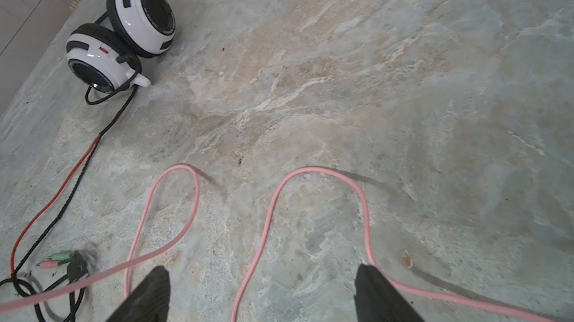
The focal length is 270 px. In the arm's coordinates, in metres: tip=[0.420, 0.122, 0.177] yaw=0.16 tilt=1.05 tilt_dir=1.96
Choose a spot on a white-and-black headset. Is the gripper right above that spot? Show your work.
White-and-black headset: at (102, 53)
Spot straight below the gripper: (331, 291)
Offset right in the image ≈ -0.253 m
Offset up in the image ≈ 0.264 m
Image right, in the arm's axes = (cos(yaw), sin(yaw)) = (cos(0.16), sin(0.16)) = (0.987, 0.159)
Image up, in the arm's axes = (-sin(yaw), cos(yaw)) = (-0.159, 0.987)
Move = offset right * image right + offset up * image up = -0.253 * (0.987, 0.159) + 0.264 * (-0.159, 0.987) = (-0.292, 0.220) m
Target = tip + move = (0.420, 0.122) + (-0.292, 0.220) = (0.128, 0.342) m
Distance to move = sqrt((-0.292)^2 + 0.220^2) = 0.366 m
Lined up (within 0.02 m)? 0.366 >= 0.02, so no
